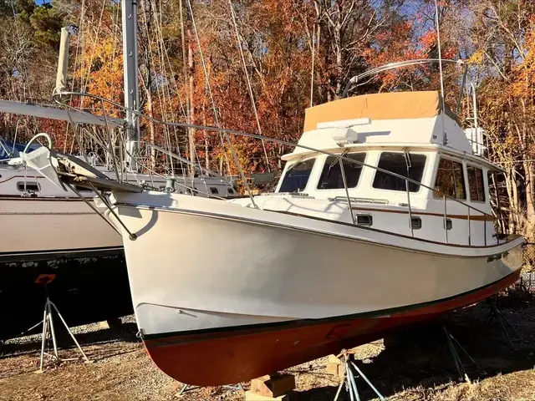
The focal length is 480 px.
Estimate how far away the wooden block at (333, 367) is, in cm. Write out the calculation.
Edges: (333, 355), (333, 375)
Real size: about 23.1 cm
Apparent size = 375 - 355 = 20 px
Distance = focal length * real size / apparent size = 480 * 23.1 / 20 = 554.4 cm
